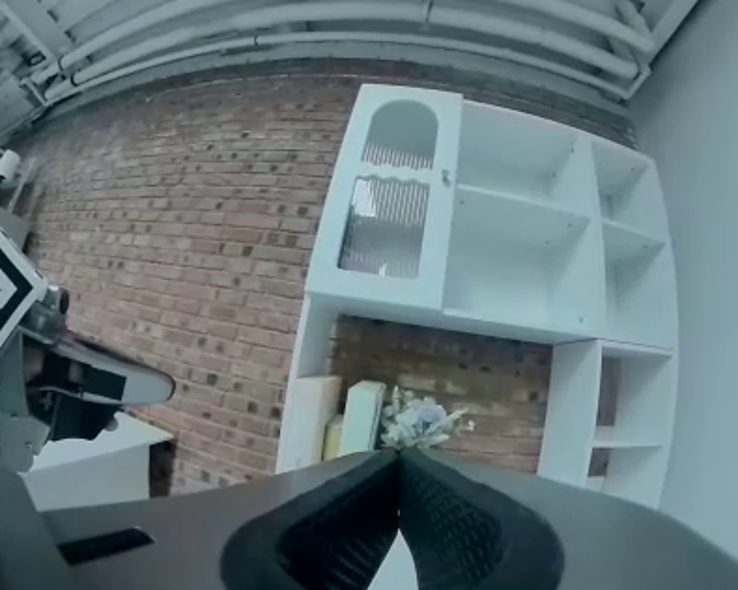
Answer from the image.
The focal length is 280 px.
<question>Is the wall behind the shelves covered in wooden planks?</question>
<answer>No, the wall behind the shelves is brick.</answer>
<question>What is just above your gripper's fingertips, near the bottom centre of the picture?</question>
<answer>It is a bunch of pale flowers.</answer>
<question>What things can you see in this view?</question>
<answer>A white cabinet with shelves, flowers, a brick wall, ceiling pipes and gripper fingers</answer>
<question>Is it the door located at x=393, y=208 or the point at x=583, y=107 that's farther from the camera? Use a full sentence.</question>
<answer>Comparing the point at x=583, y=107 and the door located at x=393, y=208, the more distant object is the point at x=583, y=107.</answer>
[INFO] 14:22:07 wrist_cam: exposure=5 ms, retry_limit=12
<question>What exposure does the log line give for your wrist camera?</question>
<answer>5 ms</answer>
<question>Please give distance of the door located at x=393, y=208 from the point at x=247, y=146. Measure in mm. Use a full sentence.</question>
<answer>As the crow flies, the door located at x=393, y=208 to the point at x=247, y=146 is 868 millimetres.</answer>
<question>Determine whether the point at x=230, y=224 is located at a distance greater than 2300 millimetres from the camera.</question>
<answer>No</answer>
